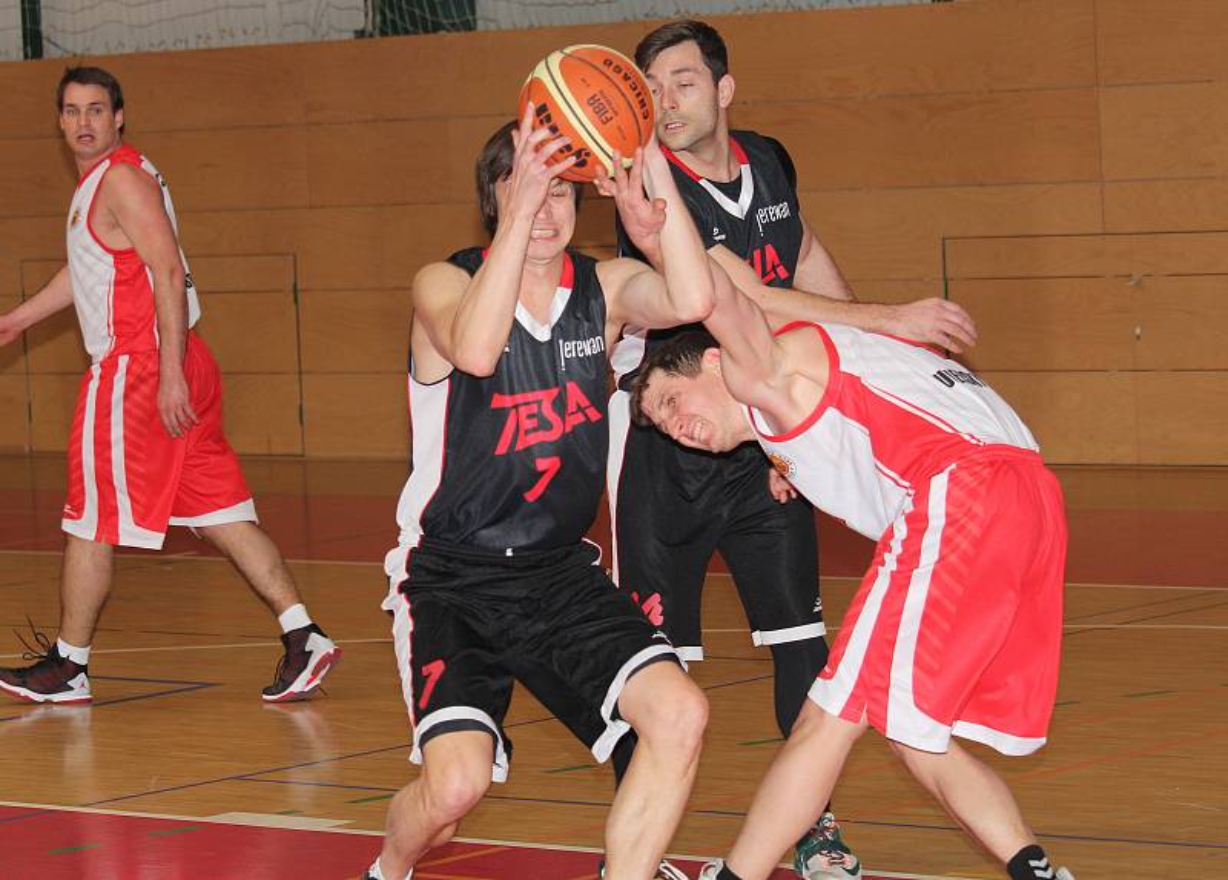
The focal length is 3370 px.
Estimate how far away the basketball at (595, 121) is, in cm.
672.9
